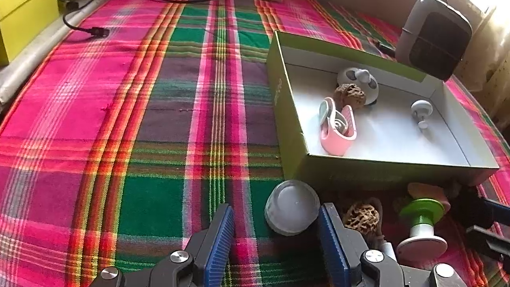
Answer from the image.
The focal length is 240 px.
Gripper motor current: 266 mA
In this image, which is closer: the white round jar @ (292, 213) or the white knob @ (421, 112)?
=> white round jar
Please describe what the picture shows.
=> A gripper with blue-padded fingers is positioned above a colourful plaid cloth, near a translucent white round object, a walnut-like brown object, a green-and-white spool-shaped item and an open box containing several small objects.
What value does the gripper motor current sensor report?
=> 266 mA
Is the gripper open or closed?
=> It is open.
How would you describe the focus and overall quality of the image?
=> Slightly soft and low in resolution.
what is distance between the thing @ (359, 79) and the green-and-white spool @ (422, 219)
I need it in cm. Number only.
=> 14.5
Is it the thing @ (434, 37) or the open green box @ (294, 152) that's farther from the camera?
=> thing @ (434, 37)
